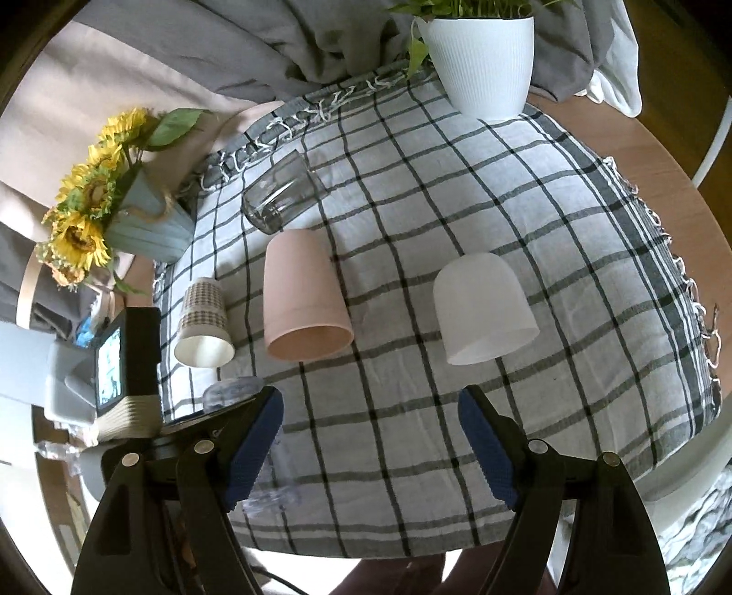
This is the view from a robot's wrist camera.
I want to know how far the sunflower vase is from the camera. About 29.8 centimeters from the camera.
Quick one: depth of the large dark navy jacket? I don't see the large dark navy jacket anywhere in the frame.
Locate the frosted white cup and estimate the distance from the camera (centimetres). (483, 311), 16.4 centimeters
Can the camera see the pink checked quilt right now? no
